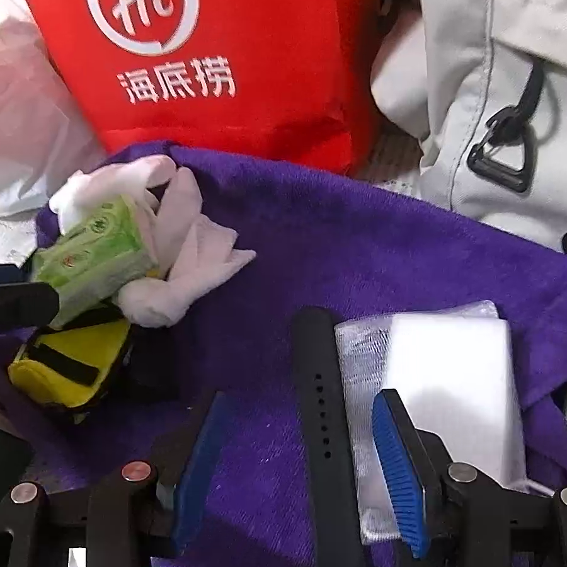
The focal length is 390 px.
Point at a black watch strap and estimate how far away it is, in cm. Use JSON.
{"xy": [329, 438], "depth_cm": 16.7}
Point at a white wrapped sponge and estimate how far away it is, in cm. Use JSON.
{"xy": [455, 381], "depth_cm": 13.4}
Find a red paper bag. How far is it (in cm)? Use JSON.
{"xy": [216, 28], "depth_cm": 17.6}
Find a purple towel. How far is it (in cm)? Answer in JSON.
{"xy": [386, 261], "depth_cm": 21.4}
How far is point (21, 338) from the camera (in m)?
0.220
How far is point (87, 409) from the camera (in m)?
0.174
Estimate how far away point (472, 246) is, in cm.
18.8
